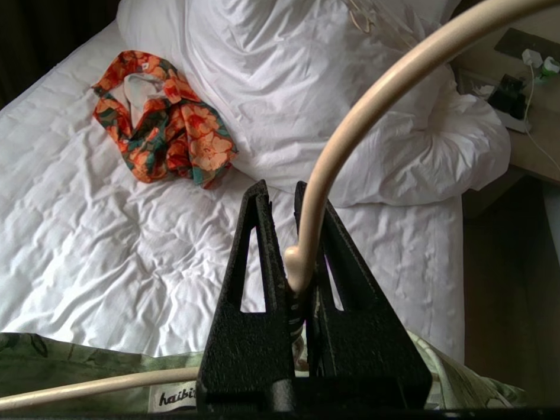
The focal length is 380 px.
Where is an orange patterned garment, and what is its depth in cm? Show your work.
Location: (165, 129)
Endpoints: (122, 158), (195, 93)
Apparent span = sqrt((195 - 122)^2 + (158 - 93)^2) = 98 px
True span: about 22.8 cm
Distance from the camera = focal length * true span / apparent span = 380 * 22.8 / 98 = 88.4 cm
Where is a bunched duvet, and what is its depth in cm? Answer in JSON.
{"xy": [347, 82], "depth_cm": 79.3}
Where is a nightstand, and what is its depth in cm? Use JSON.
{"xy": [538, 154], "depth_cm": 136.8}
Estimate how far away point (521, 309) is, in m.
1.598
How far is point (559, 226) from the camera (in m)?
1.357
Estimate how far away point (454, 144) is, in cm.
95.5
